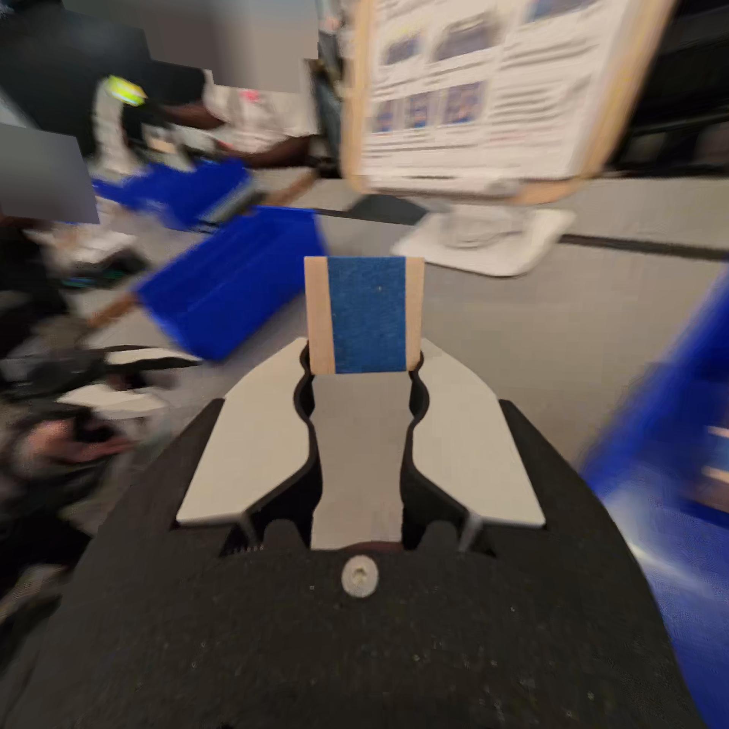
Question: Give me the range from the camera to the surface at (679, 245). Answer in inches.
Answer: Close to 14.1 inches.

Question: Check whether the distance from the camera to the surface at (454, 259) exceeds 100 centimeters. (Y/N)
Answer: N.

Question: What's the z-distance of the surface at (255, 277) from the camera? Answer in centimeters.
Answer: I'd say 46.7 centimeters.

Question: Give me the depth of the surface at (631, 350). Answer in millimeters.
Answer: The camera is 295 millimeters from the surface at (631, 350).

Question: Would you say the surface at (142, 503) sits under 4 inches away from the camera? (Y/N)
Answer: Y.

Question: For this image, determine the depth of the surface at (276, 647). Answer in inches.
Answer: Maybe 1.6 inches.

